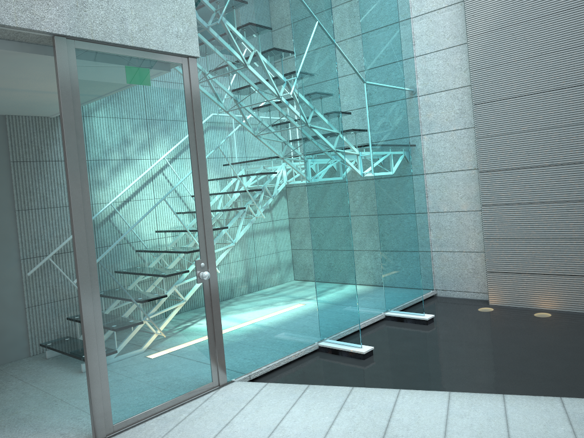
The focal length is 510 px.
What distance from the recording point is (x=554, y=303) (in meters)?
4.33

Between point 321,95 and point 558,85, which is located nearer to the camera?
point 321,95

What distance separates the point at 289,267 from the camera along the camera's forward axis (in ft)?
12.0

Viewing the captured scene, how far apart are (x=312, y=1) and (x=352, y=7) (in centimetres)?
89

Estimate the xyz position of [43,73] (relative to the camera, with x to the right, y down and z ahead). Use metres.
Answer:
(-1.48, -0.76, 3.01)

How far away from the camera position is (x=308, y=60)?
374cm

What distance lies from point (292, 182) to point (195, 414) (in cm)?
171

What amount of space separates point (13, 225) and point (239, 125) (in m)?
2.20

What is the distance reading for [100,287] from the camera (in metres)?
2.61

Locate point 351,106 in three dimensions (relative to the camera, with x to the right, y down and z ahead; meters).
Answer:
(0.51, -0.81, 4.34)

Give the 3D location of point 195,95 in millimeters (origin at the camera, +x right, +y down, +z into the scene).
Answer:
(-592, -652, 3112)

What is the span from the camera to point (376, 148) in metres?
4.50

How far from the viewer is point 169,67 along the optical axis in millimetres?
2992

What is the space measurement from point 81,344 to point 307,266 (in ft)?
6.24

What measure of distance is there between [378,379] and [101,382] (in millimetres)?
1642

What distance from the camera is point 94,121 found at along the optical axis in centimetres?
263

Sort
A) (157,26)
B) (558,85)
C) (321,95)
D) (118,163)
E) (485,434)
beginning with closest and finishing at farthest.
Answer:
(485,434)
(118,163)
(157,26)
(321,95)
(558,85)

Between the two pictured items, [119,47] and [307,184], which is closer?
[119,47]

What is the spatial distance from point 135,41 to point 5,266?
2.40 metres

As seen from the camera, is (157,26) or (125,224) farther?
(157,26)

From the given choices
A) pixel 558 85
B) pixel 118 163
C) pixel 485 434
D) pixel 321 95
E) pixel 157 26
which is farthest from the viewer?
pixel 558 85

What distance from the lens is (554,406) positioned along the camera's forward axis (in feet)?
8.13

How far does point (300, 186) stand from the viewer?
380cm
